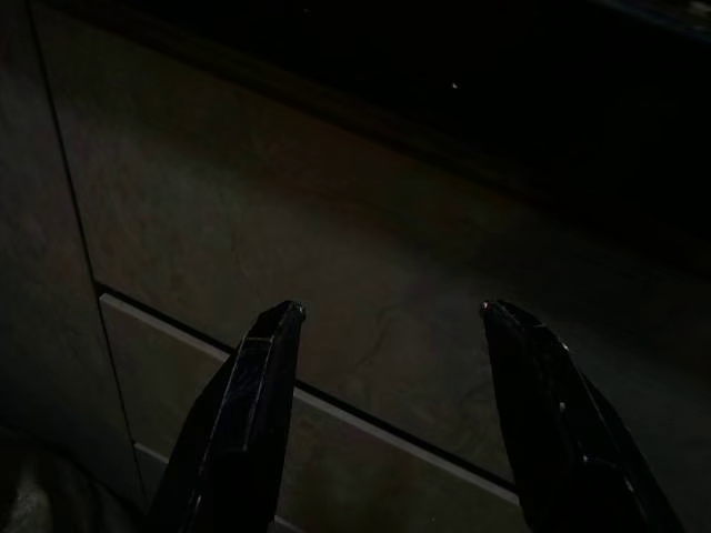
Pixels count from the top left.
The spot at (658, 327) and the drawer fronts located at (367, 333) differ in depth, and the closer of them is the spot at (658, 327).
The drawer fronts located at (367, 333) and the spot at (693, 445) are 15.6 cm apart.
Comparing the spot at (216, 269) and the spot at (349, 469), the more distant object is the spot at (349, 469).
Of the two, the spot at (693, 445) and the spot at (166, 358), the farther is the spot at (166, 358).
